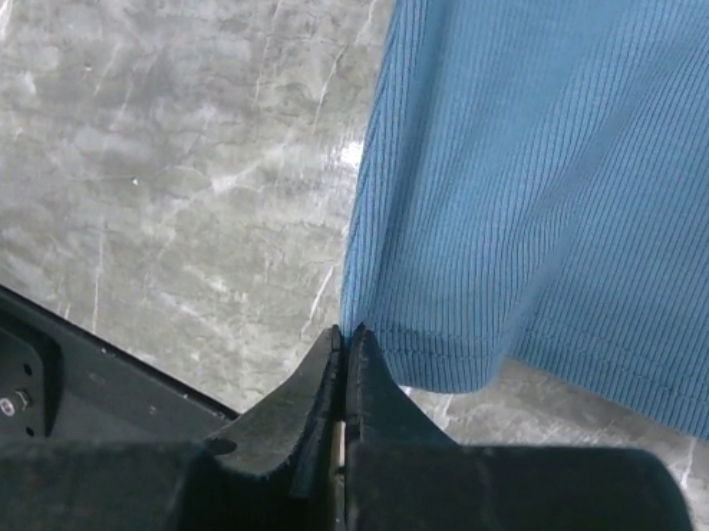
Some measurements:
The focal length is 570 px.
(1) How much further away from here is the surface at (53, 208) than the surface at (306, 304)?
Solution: 4.4 centimetres.
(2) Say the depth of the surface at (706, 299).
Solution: 14.3 centimetres.
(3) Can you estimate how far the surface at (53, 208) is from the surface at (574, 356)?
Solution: 21.6 centimetres.
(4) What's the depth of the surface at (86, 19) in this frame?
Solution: 20.5 centimetres.
